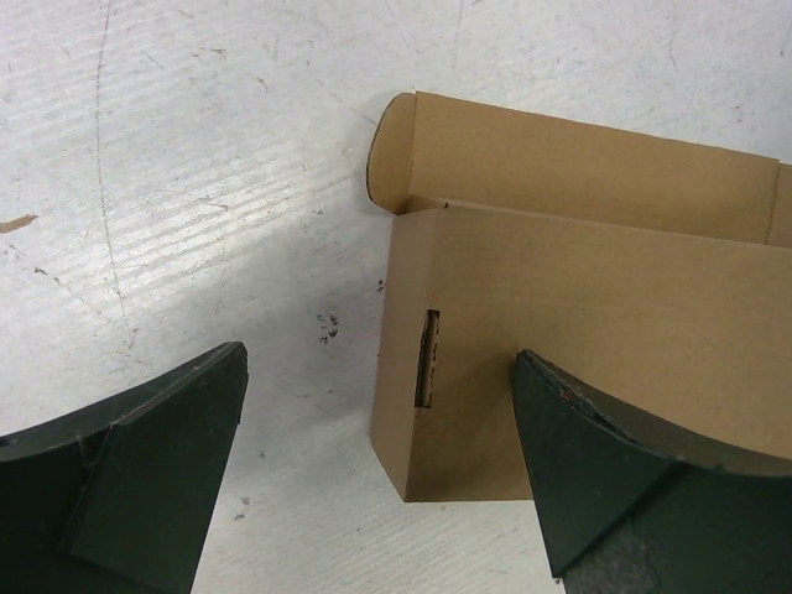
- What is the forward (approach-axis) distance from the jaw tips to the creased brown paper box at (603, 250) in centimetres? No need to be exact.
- About 3 centimetres.
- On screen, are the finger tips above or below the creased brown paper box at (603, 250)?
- In the photo, the finger tips are below the creased brown paper box at (603, 250).
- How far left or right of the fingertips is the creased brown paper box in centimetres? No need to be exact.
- About 7 centimetres right.
